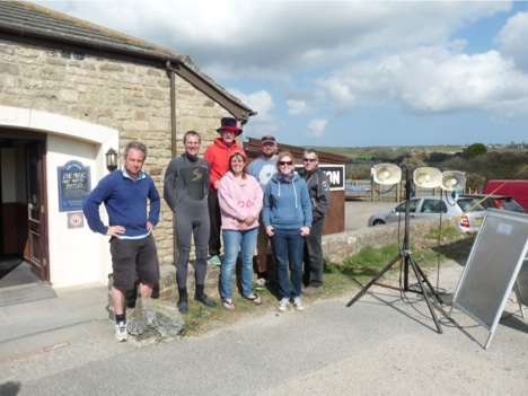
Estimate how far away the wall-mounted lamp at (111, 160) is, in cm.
666.4
